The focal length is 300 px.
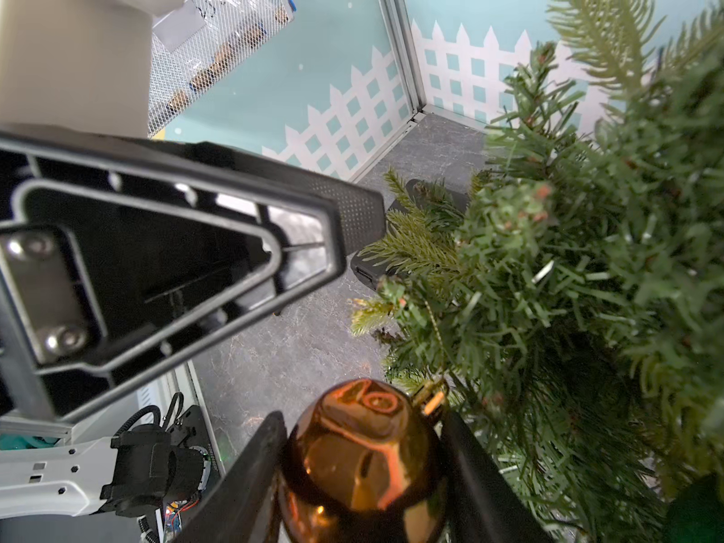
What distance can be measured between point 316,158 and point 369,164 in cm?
12.3

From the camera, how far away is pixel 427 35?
0.58 metres

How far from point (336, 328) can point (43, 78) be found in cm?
45.5

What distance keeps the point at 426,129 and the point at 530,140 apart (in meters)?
0.61

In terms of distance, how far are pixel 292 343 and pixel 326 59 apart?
50.1 cm

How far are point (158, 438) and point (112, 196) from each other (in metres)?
0.46

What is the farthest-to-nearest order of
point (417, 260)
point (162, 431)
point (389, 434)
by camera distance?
1. point (162, 431)
2. point (417, 260)
3. point (389, 434)

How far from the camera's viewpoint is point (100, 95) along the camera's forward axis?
99 mm

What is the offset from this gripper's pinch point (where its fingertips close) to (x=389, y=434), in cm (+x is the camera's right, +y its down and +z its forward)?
(0.5, -1.1, -2.2)

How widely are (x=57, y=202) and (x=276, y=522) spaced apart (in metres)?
0.09

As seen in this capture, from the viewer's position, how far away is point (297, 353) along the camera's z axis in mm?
523

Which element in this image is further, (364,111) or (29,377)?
(364,111)

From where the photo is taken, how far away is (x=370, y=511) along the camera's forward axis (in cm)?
6.8

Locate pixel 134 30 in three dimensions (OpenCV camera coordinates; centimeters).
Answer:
(-7.5, -7.4, 9.9)

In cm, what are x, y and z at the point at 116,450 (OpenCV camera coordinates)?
(-29.9, 20.3, 38.0)

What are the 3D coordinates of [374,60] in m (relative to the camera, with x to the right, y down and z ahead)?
(0.027, -0.416, 0.629)

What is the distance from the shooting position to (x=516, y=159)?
112 millimetres

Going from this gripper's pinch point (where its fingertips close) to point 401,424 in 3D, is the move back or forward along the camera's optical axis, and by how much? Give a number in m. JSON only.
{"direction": "back", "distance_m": 0.019}

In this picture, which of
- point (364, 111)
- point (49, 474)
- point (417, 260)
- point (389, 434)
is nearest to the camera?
point (389, 434)

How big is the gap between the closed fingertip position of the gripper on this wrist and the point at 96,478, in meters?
0.42

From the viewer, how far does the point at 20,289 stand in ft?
0.23

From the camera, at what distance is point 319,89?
59.7 centimetres

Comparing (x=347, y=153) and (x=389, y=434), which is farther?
(x=347, y=153)

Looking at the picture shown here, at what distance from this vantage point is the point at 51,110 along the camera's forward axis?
3.57 inches

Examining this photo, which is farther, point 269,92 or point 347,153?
point 347,153

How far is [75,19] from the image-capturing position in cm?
8.6

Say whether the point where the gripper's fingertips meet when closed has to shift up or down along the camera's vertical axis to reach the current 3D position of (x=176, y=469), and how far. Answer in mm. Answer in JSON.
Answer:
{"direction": "down", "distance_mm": 197}
